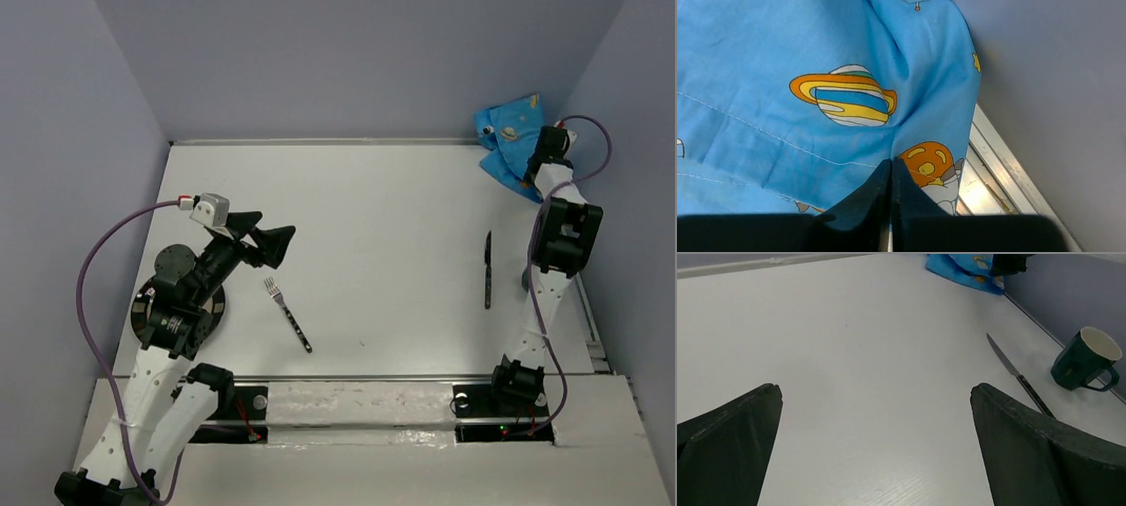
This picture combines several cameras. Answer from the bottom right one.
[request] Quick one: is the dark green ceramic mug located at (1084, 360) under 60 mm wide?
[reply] no
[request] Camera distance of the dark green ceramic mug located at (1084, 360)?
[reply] 626 mm
